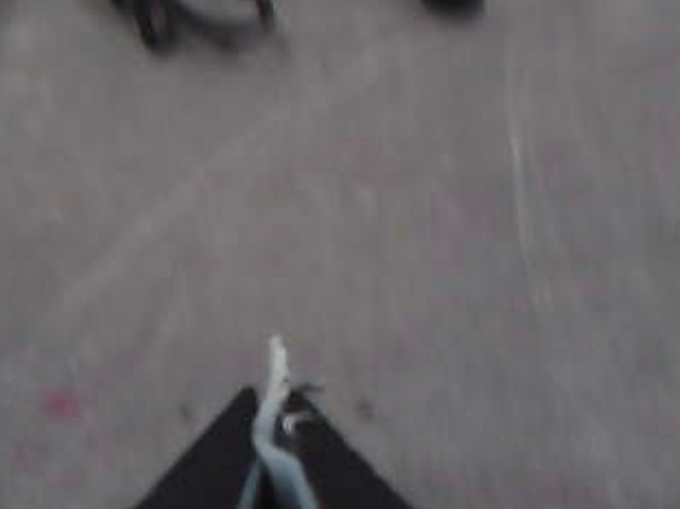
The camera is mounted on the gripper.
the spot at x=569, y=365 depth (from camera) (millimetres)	309
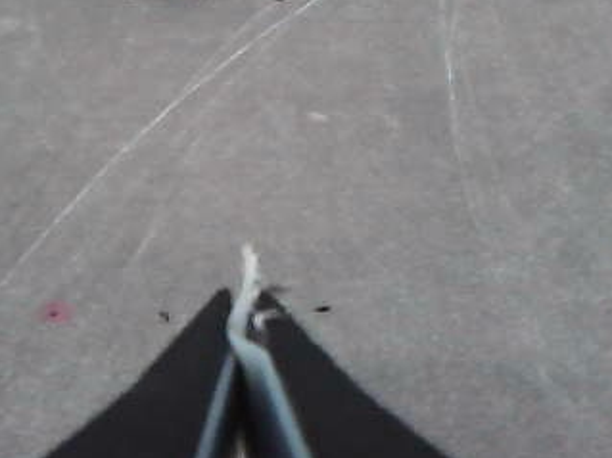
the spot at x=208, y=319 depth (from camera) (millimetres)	114
